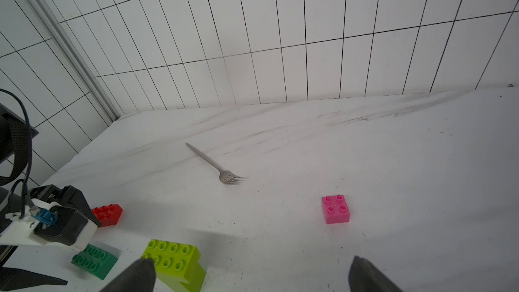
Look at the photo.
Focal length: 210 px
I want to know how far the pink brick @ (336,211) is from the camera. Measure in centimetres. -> The depth is 29.0 cm.
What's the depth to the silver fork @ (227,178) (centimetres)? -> About 41.1 cm.
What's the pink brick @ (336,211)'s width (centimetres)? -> Probably around 3.5 cm.
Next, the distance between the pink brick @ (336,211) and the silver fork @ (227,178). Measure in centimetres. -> Roughly 20.9 cm.
